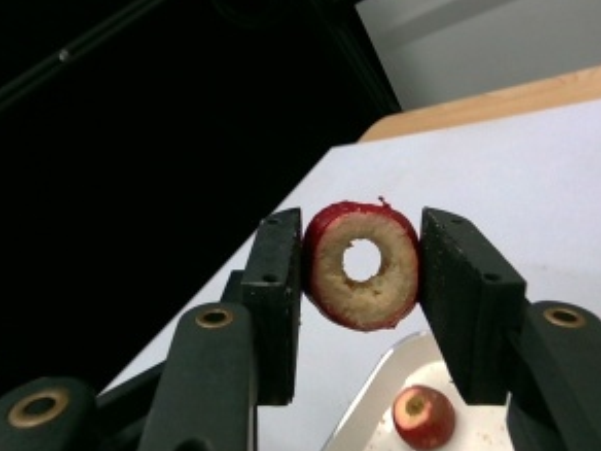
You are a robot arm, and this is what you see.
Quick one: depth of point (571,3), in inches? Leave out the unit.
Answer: 46.5
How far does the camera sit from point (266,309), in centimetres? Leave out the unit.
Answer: 7.3
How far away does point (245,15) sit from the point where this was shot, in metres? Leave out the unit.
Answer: 1.301
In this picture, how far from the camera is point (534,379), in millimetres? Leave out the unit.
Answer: 63
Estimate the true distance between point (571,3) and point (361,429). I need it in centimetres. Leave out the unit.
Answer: 138.7
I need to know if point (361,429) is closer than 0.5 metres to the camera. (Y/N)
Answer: Y
